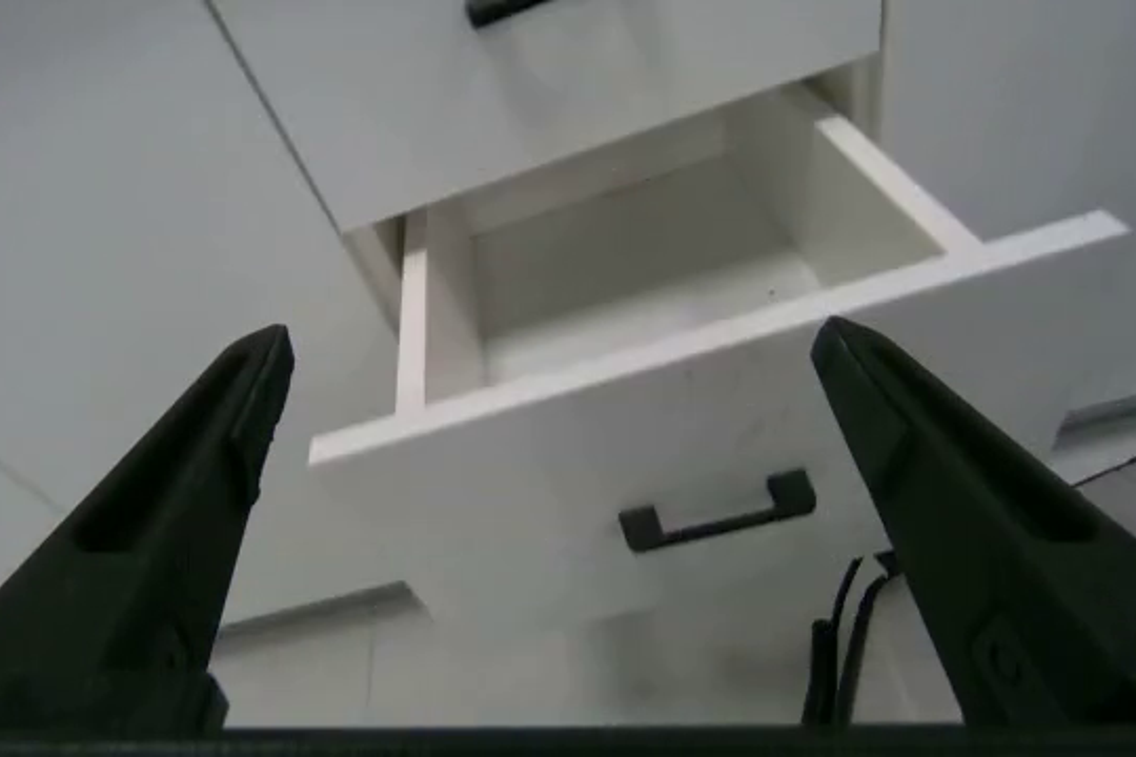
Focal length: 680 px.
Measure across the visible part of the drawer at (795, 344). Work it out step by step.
Real size ≈ 35.9 cm
Edge pixels: (339, 499), (1124, 233)
Apparent size = √((1124 - 339)² + (499 - 233)²) = 829 px
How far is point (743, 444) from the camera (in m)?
0.342
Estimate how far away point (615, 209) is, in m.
0.687
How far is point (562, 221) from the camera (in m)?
0.697
